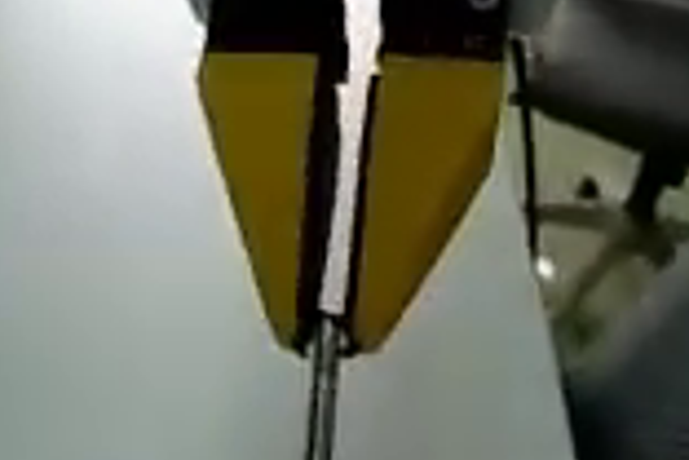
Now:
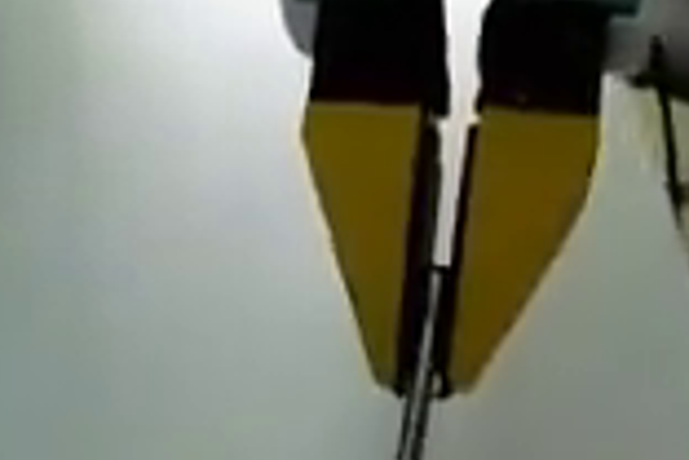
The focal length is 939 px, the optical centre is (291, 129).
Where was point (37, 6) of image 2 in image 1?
out of view
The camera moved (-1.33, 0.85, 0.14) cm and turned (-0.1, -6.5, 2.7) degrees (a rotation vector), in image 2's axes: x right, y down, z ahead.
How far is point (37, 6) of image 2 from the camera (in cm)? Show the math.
In image 1: out of view, so can't triangulate
Estimated depth ≈ 50.5 cm
